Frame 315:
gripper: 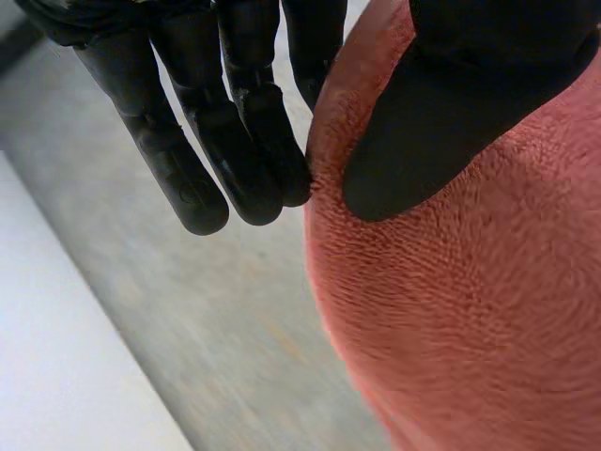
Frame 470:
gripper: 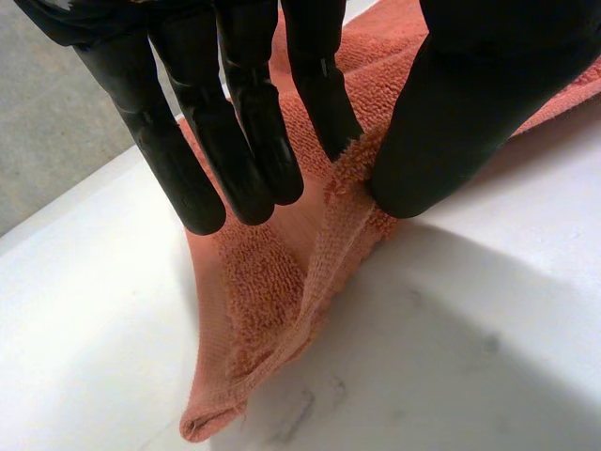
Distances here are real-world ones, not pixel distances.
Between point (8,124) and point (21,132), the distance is 1.5cm.
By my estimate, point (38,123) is 51.5cm from the camera.
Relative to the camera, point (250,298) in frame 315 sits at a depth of 63.5cm.
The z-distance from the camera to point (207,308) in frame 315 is 64.8cm.
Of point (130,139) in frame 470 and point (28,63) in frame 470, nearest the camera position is point (28,63) in frame 470.
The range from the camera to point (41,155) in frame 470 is 52.9cm.
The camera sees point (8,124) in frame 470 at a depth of 50.1cm.
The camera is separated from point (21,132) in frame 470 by 51.0cm.
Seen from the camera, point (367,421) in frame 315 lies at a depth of 53.2cm.
